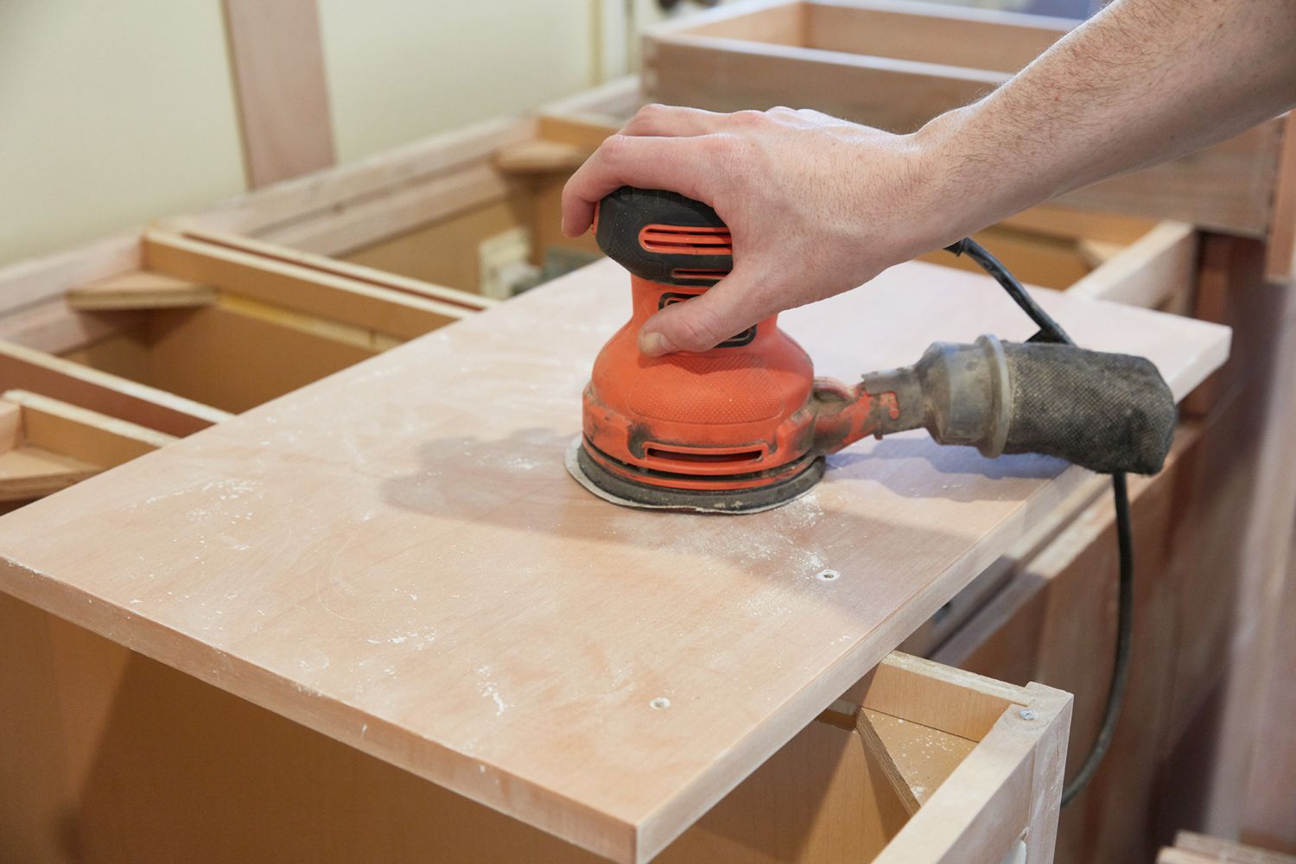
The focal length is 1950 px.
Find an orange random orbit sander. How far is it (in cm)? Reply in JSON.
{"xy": [796, 415], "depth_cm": 94.9}
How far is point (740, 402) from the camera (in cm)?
93.0
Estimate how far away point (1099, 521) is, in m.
1.329
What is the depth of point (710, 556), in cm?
90.3
